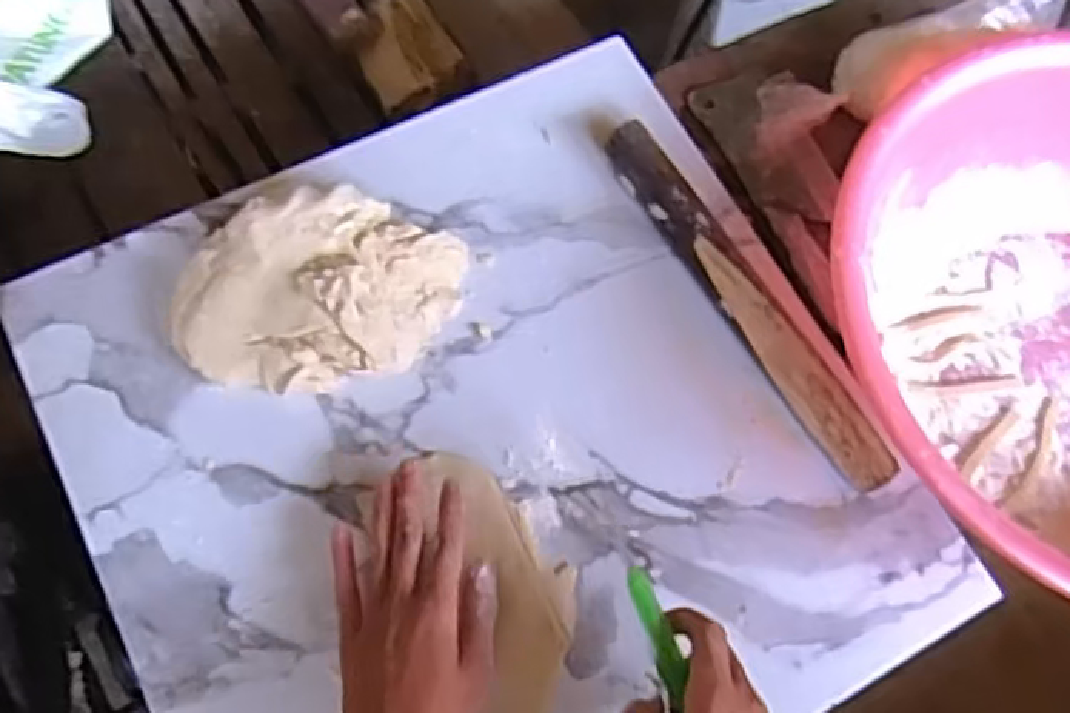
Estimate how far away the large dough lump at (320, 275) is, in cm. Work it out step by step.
Opposite edges: (175, 288), (464, 288)
Actual size ≈ 19.2 cm
Size in the image = 464 - 175 = 289 px
Focal length ≈ 1010 px
Depth = focal length · actual size / size in the image = 1010 · 19.2 / 289 = 67.1 cm
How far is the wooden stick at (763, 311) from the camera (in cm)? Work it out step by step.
Opposite edges: (609, 130), (885, 487)
Actual size ≈ 31.6 cm
Size in the image = √((885 - 609)² + (487 - 130)²) = 451 px
Depth = focal length · actual size / size in the image = 1010 · 31.6 / 451 = 70.8 cm
